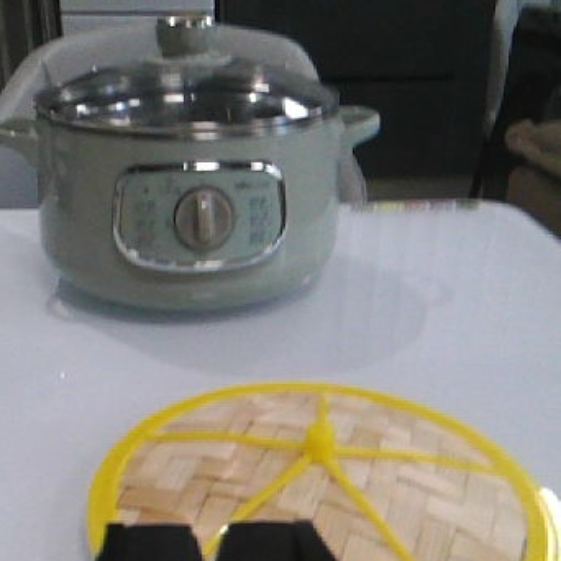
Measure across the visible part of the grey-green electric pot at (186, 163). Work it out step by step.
Real span ≈ 25.9 cm
Opposite edges: (39, 94), (329, 257)
Span in pixels = √((329 - 39)² + (257 - 94)²) = 333 px
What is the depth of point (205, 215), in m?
0.549
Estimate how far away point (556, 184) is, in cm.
150.9
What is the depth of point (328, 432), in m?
0.393
